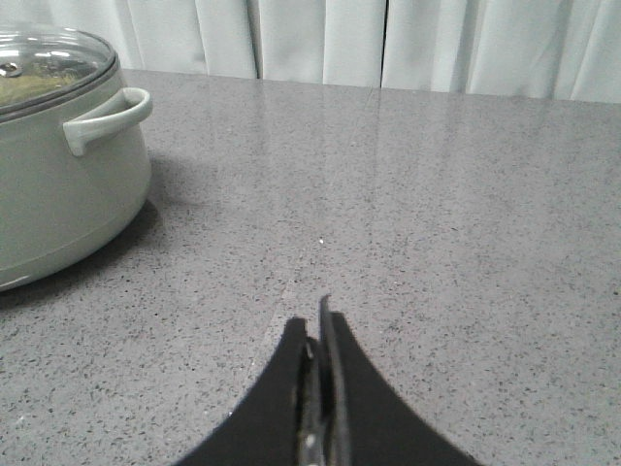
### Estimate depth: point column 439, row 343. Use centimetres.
Close to 31.5 cm.

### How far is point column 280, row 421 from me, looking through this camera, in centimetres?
It's 7.2 cm away.

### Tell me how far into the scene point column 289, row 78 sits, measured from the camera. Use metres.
The depth is 0.765 m.

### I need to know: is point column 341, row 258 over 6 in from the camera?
yes

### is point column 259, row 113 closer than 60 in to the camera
yes

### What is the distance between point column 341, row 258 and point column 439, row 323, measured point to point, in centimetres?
I'd say 9.5 cm.

